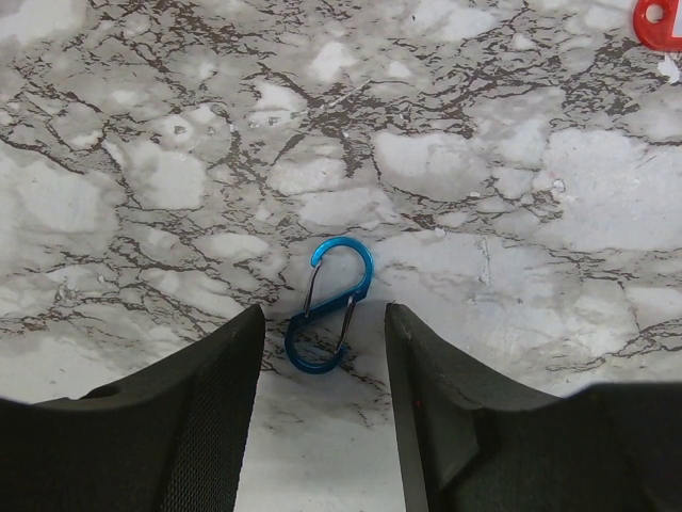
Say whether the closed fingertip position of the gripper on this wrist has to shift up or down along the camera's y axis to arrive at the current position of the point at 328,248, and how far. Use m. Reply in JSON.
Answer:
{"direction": "up", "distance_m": 0.023}

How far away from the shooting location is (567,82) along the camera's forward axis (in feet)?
0.46

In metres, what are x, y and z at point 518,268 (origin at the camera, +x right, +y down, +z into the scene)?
(0.062, 0.002, 0.148)

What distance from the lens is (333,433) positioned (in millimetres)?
161

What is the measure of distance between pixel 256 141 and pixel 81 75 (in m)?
0.07

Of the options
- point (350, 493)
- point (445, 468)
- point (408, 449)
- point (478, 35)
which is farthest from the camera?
point (350, 493)

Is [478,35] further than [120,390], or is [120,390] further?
[478,35]

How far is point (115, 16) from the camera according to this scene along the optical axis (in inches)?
5.65

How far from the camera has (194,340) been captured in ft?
0.52

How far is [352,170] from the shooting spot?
0.481 feet

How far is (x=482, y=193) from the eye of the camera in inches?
5.72

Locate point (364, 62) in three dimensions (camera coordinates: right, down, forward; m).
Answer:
(0.007, -0.068, 0.141)

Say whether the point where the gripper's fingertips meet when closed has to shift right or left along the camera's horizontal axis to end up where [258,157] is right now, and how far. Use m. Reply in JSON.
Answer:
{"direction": "left", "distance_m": 0.023}

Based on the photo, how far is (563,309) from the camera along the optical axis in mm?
149

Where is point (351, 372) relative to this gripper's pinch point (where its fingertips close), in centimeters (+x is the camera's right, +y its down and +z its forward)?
(1.0, 2.3, 0.8)

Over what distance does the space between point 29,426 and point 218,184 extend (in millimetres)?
118

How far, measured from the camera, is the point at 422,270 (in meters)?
0.15

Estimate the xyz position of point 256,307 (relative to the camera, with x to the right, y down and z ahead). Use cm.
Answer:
(-2.9, 1.5, 13.9)

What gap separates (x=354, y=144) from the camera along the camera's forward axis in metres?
0.14

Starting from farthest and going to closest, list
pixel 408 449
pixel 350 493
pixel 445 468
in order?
pixel 350 493
pixel 408 449
pixel 445 468

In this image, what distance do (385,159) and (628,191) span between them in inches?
3.33

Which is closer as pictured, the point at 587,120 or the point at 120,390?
the point at 120,390

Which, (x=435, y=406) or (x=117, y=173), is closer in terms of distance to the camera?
(x=435, y=406)

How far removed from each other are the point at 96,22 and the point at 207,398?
13.9cm

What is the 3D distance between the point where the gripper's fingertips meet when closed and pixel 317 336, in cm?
1.2

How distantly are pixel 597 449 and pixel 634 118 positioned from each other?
146 mm

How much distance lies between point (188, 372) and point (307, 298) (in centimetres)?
7.2
